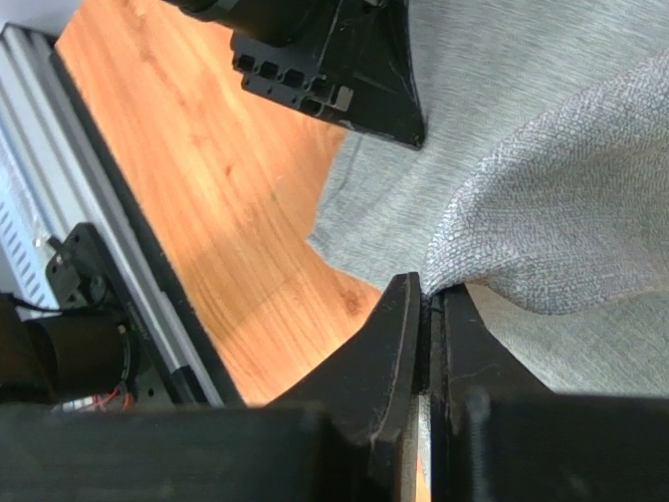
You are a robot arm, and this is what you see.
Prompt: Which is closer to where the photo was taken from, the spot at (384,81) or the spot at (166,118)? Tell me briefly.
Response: The spot at (384,81) is nearer.

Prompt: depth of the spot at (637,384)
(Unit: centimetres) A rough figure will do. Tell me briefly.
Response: Estimated at 28 centimetres.

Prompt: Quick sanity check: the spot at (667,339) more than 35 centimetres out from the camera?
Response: no

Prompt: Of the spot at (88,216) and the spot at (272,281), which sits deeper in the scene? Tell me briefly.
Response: Farther: the spot at (88,216)

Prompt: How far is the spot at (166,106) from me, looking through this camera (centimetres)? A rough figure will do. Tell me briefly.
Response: Somewhere near 48 centimetres.

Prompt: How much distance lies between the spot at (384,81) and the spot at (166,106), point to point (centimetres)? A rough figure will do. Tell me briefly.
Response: About 23 centimetres, straight-line.

